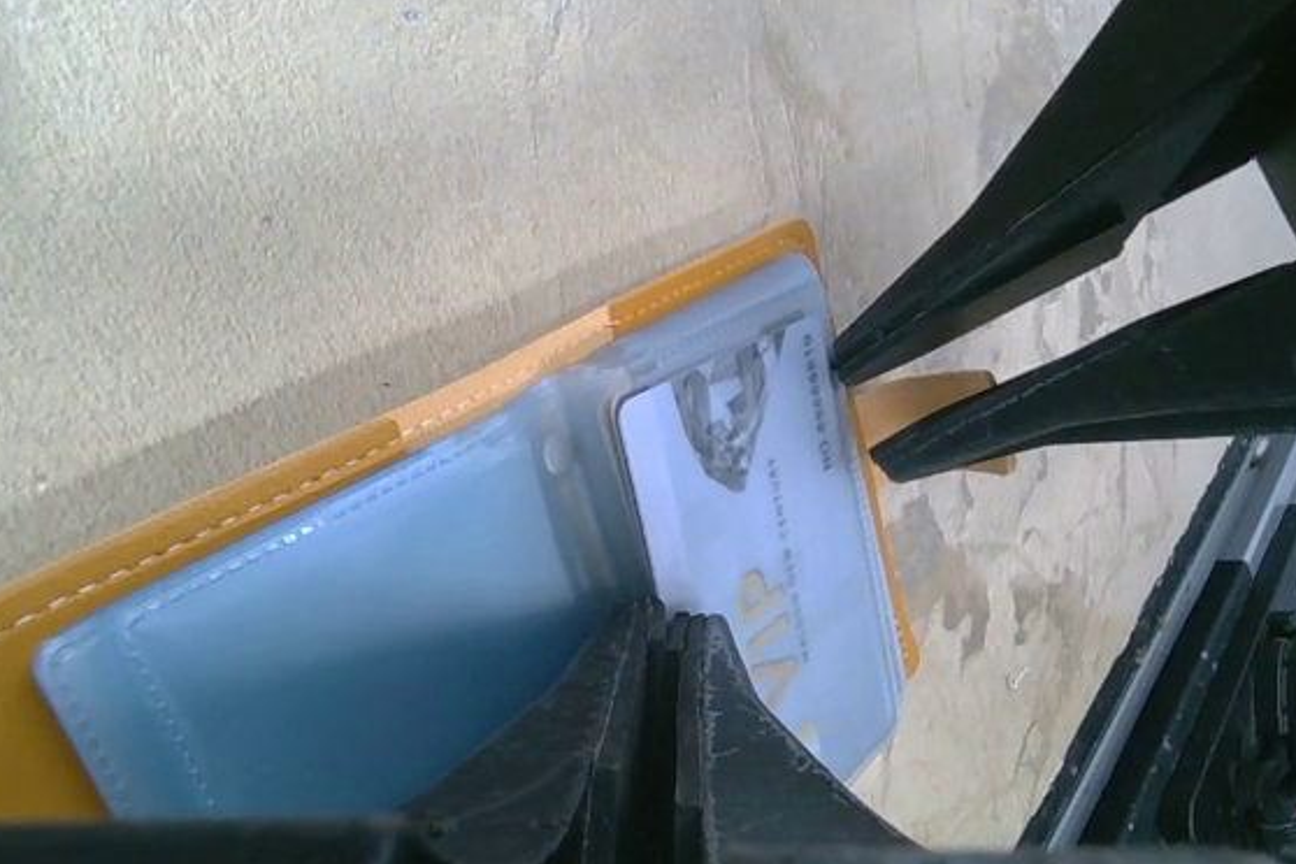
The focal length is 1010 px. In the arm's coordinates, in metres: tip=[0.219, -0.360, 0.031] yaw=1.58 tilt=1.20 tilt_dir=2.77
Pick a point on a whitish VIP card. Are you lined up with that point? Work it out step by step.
Whitish VIP card: at (746, 470)
Spot straight below the gripper: (582, 633)
Offset right in the image ≈ 0.012 m
Offset up in the image ≈ 0.025 m
Image right, in the arm's axes = (cos(yaw), sin(yaw)) = (cos(1.58), sin(1.58)) = (-0.009, 1.000)
Image up, in the arm's axes = (-sin(yaw), cos(yaw)) = (-1.000, -0.009)
Move = offset right × image right + offset up × image up = 0.012 × (-0.009, 1.000) + 0.025 × (-1.000, -0.009) = (-0.025, 0.012) m
New position = tip + move = (0.219, -0.360) + (-0.025, 0.012) = (0.194, -0.348) m
Length of the move = √((-0.025)² + 0.012²) = 0.028 m
Lined up (within 0.02 m)? 0.028 ≥ 0.02, so no
